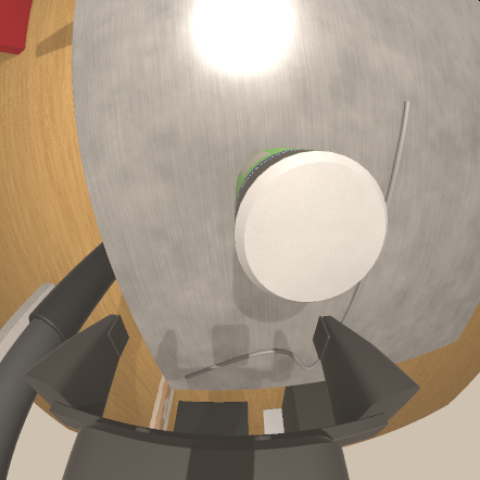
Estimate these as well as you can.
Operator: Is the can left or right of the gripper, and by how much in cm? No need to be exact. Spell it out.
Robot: right: four centimetres
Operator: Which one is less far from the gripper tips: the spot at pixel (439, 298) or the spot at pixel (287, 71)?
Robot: the spot at pixel (287, 71)
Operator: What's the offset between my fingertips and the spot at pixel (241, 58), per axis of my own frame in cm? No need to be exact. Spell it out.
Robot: right: one centimetre, then up: seventeen centimetres, then forward: eleven centimetres
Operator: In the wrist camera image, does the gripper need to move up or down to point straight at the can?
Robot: up
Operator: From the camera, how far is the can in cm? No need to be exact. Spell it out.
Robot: nine centimetres
